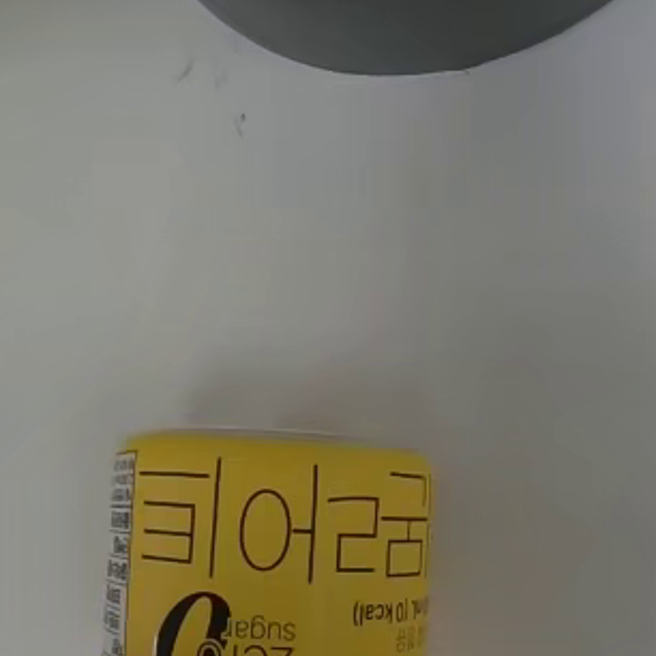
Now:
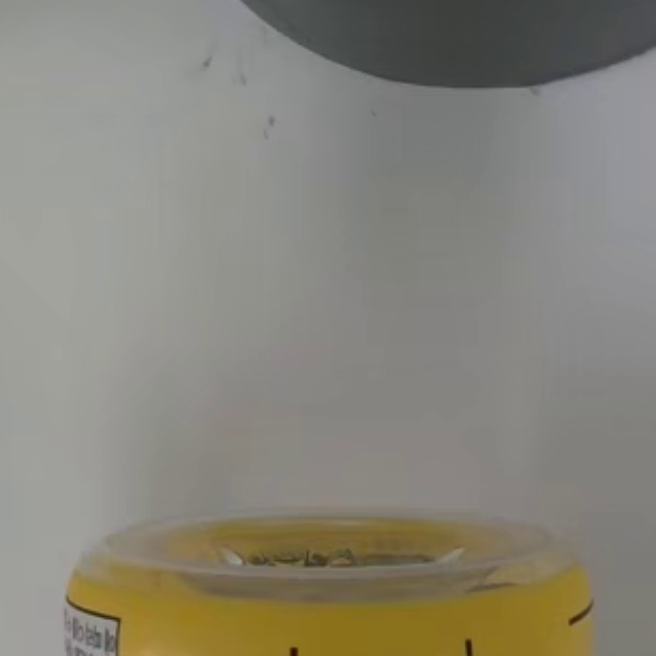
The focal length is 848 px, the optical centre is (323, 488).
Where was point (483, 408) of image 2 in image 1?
[432, 351]
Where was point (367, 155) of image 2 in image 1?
[325, 139]
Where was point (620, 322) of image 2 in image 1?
[548, 269]
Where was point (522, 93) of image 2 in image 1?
[455, 76]
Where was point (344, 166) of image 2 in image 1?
[306, 150]
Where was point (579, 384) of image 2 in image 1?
[515, 325]
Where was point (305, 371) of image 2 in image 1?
[279, 329]
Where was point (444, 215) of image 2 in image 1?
[393, 186]
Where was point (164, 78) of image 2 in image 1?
[152, 87]
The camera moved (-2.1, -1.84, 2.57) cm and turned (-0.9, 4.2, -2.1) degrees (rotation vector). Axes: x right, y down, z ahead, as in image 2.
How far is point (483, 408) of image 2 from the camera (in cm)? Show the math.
In image 1: (432, 351)
Lens distortion: small
With the camera's turn undone = (432, 351) rotated by (0.9, -4.2, 2.1) degrees = (375, 341)
Disparity in x = 375 − 483 = -108 px
Pixels from centre = 375 − 323 = 52 px
Depth = (focal length × move right − pixels from centre × move ahead) / disparity = (848 × (-2.1) − 52 × 2.57) / (-108) = (-1780.8 − 133.64) / (-108) = -1914.44 / (-108) = 17.7 cm
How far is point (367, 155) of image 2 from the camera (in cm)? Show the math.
In image 1: (325, 139)
Lens distortion: small
With the camera's turn undone = (325, 139) rotated by (0.9, -4.2, 2.1) degrees = (276, 122)
Disparity in x = 276 − 367 = -91 px
Pixels from centre = 276 − 323 = -47 px
Depth = (focal length × move right − pixels from centre × move ahead) / disparity = (848 × (-2.1) − (-47) × 2.57) / (-91) = (-1780.8 − (-120.79)) / (-91) = -1660.01 / (-91) = 18.2 cm
